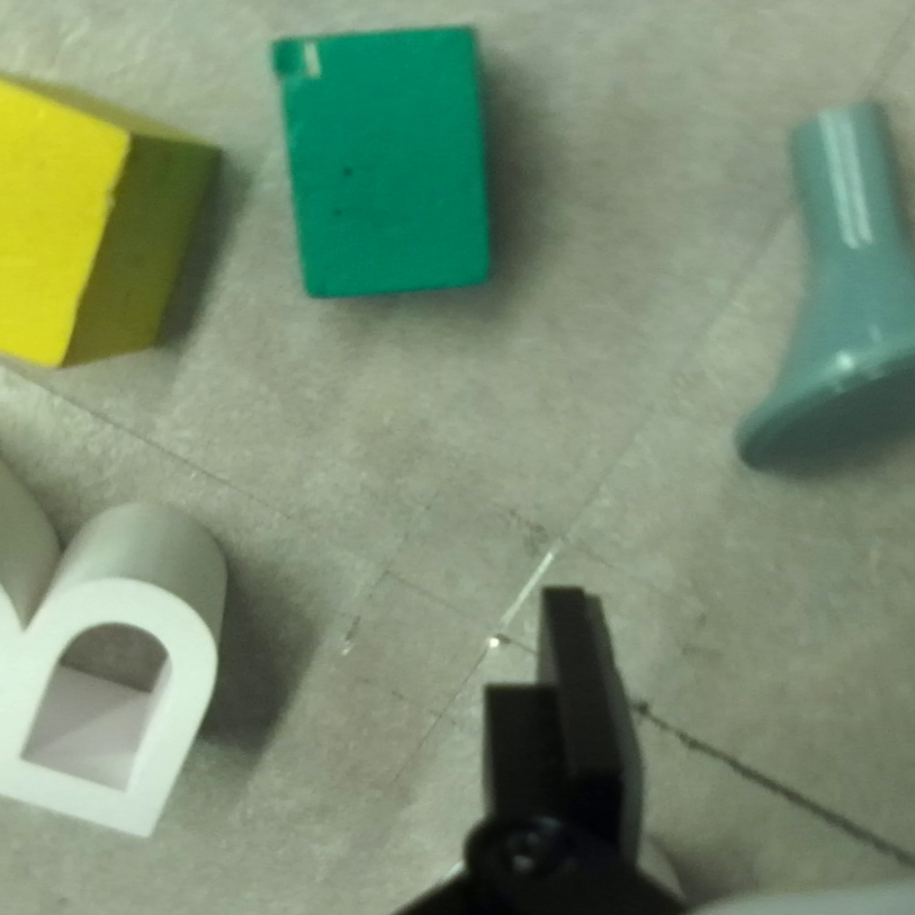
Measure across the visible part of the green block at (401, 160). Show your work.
Physical size ~ 3.2 cm
Edges: (288, 170), (485, 153)
Size in the image = sqrt((485 - 288)**2 + (170 - 153)**2) = 198 px
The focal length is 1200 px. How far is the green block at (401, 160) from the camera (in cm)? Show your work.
Distance = focal length * physical size / size in the image = 1200 * 3.2 / 198 = 19.4 cm
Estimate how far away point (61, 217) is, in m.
0.189
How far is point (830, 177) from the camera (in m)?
0.219
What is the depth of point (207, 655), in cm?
21.7
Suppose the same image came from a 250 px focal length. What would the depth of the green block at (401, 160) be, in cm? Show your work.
Distance = focal length * physical size / size in the image = 250 * 3.2 / 198 = 4.0 cm
